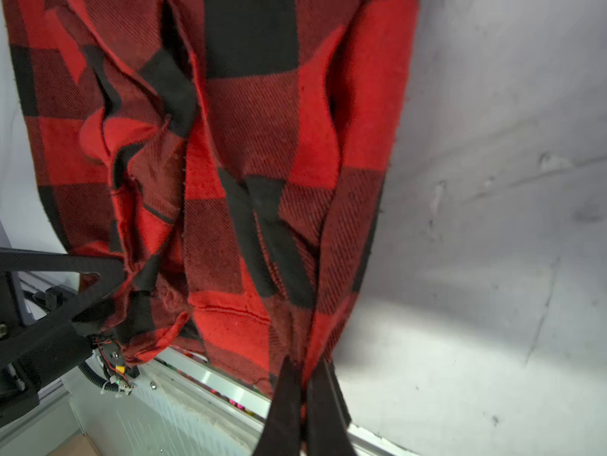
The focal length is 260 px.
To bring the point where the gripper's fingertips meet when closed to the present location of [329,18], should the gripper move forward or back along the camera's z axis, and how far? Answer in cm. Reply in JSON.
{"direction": "back", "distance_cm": 2.0}

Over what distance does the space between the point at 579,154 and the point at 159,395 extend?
0.385 metres

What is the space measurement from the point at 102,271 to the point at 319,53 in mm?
179

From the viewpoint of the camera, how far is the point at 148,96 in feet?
0.391

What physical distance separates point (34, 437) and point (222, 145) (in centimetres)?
76.6

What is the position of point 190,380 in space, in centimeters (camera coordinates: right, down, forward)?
(-11.0, 13.8, 24.9)

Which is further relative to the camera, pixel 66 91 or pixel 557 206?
pixel 66 91

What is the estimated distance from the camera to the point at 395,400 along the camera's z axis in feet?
0.448

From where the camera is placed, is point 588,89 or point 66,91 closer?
point 588,89

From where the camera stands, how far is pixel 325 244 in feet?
0.280

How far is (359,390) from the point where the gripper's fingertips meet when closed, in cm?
7.2

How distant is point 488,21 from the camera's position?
0.076m

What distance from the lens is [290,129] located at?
89 mm

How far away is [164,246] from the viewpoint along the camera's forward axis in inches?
5.67

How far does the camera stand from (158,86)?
0.352ft

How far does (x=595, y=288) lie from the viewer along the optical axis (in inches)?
3.31

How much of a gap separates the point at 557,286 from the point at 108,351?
0.397m

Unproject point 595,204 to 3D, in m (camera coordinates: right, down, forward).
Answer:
(0.089, -0.007, 0.078)

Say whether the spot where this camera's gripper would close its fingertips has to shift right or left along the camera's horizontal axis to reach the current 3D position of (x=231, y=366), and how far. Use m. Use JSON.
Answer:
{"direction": "left", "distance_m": 0.039}

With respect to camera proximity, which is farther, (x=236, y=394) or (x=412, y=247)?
(x=236, y=394)

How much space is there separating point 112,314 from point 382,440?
187 millimetres

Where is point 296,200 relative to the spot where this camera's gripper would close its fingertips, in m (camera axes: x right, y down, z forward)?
(-0.001, -0.058, -0.006)

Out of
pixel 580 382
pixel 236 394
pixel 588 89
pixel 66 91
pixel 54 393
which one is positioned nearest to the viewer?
pixel 588 89

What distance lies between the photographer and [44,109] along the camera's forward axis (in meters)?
0.152

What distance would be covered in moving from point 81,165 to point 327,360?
7.22 inches

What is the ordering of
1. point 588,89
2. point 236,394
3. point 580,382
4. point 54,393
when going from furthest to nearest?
point 54,393 > point 236,394 > point 580,382 > point 588,89

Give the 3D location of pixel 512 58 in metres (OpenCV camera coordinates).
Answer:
(0.063, -0.048, 0.076)
